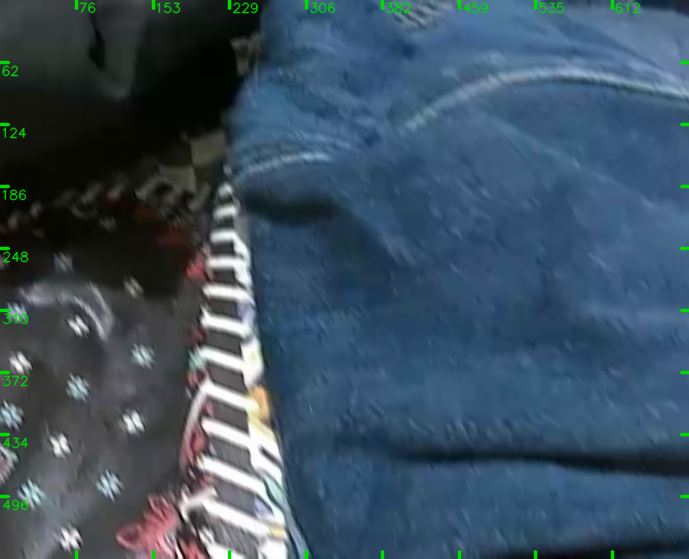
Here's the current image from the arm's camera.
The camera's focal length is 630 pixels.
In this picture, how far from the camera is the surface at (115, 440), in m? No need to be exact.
0.16 metres

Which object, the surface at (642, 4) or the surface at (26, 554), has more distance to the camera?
the surface at (642, 4)

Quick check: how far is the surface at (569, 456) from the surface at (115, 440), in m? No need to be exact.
0.12 metres

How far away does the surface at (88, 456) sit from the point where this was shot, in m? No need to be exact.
0.16 metres

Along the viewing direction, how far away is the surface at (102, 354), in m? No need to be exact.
0.18 metres

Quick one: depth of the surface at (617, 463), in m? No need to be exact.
0.10 metres

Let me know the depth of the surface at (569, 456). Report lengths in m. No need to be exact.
0.10 metres

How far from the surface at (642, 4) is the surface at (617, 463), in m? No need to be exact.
0.22 metres

